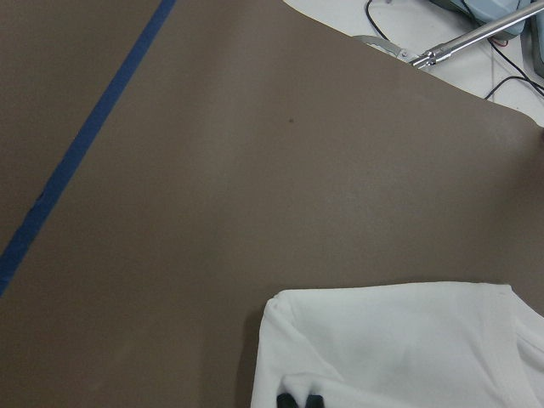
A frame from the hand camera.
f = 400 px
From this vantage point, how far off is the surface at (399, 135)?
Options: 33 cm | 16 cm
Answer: 33 cm
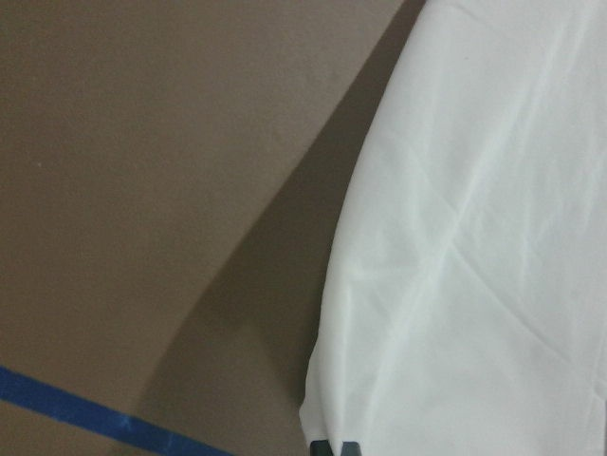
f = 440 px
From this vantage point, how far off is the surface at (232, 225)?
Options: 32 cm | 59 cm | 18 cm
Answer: 18 cm
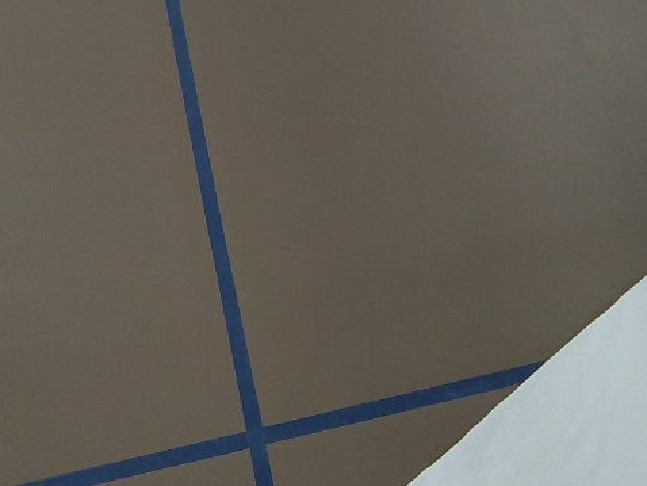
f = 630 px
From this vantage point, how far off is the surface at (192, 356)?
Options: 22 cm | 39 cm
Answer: 39 cm
